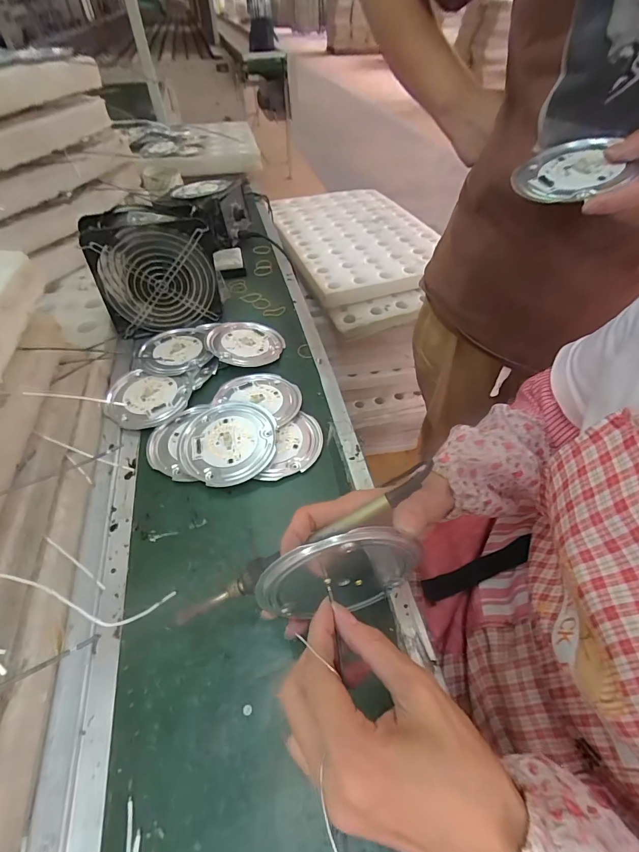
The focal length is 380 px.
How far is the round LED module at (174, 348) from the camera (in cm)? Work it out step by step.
Endpoints: (138, 362), (210, 351)
True span: about 10.0 cm
Apparent span = sqrt((210 - 138)^2 + (362 - 351)^2) = 73 px
Depth = focal length * true span / apparent span = 380 * 10.0 / 73 = 52.1 cm
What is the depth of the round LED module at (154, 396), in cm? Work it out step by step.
Endpoints: (106, 397), (190, 397)
True span: about 10.2 cm
Apparent span = 190 - 106 = 84 px
Depth = focal length * true span / apparent span = 380 * 10.2 / 84 = 46.1 cm
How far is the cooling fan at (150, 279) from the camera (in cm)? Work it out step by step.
Endpoints: (135, 204), (165, 331)
True span: about 17.8 cm
Apparent span = sqrt((165 - 135)^2 + (331 - 204)^2) = 130 px
Depth = focal length * true span / apparent span = 380 * 17.8 / 130 = 52.0 cm
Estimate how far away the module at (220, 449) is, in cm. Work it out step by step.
Endpoints: (178, 445), (275, 445)
True span: about 10.6 cm
Apparent span = 275 - 178 = 97 px
Depth = focal length * true span / apparent span = 380 * 10.6 / 97 = 41.5 cm
